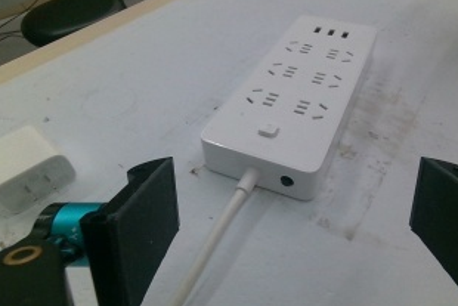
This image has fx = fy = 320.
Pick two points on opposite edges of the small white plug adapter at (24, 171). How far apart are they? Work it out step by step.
Actual size: about 5.1 cm
Edge pixels: (4, 136), (40, 197)
Size in pixels = sqrt((40 - 4)^2 + (197 - 136)^2) = 71 px
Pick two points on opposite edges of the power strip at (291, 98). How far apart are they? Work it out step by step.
Actual size: about 8.7 cm
Edge pixels: (245, 81), (346, 119)
Size in pixels = sqrt((346 - 245)^2 + (119 - 81)^2) = 108 px
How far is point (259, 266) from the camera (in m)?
0.189
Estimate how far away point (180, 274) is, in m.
0.185
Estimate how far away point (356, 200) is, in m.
0.219
